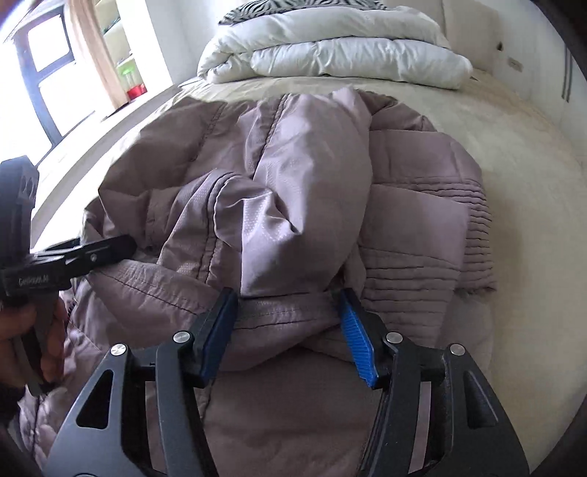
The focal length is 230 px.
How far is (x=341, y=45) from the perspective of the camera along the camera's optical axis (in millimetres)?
494

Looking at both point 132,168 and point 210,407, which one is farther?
point 132,168

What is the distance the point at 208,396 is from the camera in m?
0.116

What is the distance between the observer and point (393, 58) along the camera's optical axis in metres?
0.451

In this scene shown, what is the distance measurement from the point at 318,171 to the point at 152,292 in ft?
0.412

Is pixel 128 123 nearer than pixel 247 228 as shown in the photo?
No

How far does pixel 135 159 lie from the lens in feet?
0.601

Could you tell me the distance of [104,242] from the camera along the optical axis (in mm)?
141

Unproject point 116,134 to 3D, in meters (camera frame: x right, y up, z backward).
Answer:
(-1.087, 0.643, -1.027)

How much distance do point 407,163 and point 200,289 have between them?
20.2cm

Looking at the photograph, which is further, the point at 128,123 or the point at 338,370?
the point at 128,123

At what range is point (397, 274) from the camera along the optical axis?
0.128 m

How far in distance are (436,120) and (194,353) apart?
51.7cm

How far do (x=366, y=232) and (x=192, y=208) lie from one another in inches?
4.78

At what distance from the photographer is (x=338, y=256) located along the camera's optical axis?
0.381ft

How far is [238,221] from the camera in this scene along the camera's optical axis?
0.134 metres

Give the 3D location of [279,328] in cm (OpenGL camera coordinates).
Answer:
(-0.4, -4.6, -10.5)

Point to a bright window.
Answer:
(40, 77)
